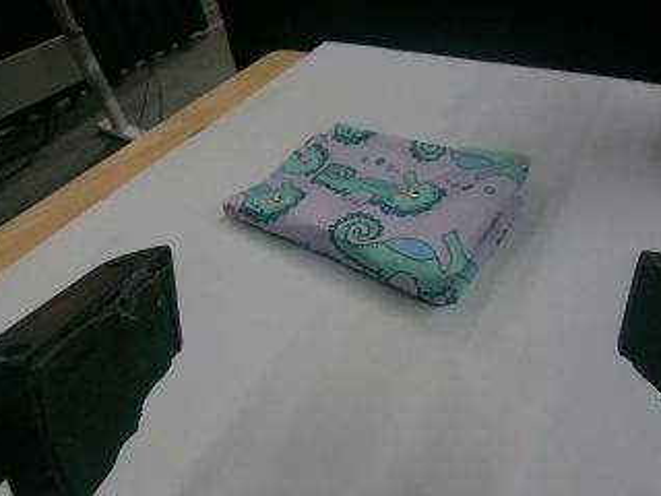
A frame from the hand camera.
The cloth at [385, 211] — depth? 0.326 m
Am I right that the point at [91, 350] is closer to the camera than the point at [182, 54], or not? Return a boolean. true
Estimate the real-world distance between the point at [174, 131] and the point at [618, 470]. 0.553 m
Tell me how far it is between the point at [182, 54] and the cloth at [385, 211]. 2.452 m
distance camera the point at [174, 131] 0.569 m
